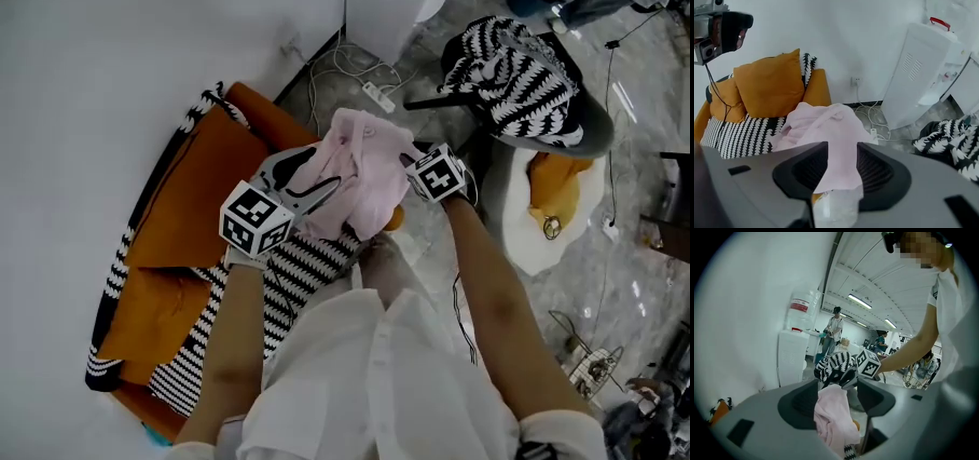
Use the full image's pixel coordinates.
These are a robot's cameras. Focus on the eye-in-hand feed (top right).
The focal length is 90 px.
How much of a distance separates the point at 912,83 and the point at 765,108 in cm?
92.0

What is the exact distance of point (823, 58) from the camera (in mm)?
508

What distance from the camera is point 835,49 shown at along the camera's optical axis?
1.507 feet

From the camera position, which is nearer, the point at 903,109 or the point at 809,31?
the point at 809,31

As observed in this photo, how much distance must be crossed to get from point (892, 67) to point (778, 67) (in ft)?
2.418

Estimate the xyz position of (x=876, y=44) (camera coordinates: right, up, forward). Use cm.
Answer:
(23.7, 40.4, 41.8)

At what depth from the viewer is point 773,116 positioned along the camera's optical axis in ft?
1.755

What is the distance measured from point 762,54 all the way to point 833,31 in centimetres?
48.4

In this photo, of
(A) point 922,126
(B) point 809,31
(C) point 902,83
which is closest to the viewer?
(B) point 809,31

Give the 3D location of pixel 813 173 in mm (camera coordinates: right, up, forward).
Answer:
(-22, -58, 85)

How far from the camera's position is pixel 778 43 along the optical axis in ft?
1.292

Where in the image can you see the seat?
(742,133)

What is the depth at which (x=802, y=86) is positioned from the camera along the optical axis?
0.484 meters

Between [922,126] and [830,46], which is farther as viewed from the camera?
[922,126]

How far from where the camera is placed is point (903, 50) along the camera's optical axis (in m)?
0.407

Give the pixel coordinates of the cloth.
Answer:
[828,127]

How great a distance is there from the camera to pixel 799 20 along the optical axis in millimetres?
301

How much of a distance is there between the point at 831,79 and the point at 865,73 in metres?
0.267

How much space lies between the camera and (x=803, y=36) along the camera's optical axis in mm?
380
